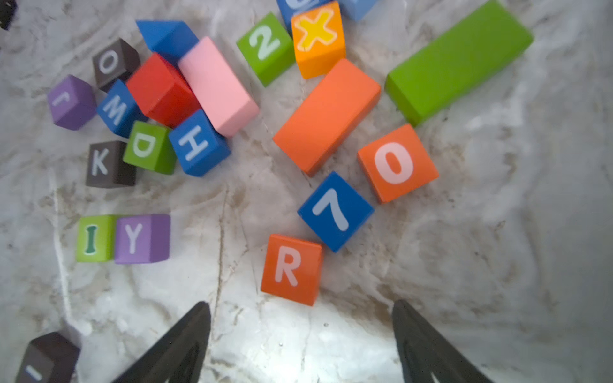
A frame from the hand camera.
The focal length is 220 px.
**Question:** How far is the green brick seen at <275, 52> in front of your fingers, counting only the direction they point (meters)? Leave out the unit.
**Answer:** 0.090

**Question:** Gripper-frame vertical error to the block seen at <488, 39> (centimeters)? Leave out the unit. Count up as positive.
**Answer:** 10.3

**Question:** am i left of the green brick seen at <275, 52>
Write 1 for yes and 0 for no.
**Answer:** 0

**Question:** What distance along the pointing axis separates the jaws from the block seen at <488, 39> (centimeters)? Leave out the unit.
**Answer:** 6.2

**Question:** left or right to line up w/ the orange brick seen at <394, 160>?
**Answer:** right

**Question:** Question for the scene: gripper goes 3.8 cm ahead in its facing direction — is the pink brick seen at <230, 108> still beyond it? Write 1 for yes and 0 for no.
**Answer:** 1

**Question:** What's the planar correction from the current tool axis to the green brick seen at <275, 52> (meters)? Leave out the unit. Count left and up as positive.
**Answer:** (0.017, 0.100)

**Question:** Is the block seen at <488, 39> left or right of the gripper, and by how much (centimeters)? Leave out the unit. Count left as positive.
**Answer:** -8.9

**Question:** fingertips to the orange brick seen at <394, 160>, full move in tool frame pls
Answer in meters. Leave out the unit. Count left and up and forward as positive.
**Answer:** (-0.045, 0.053, 0.040)

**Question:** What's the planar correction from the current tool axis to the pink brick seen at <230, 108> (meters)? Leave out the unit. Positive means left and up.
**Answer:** (0.045, 0.071)

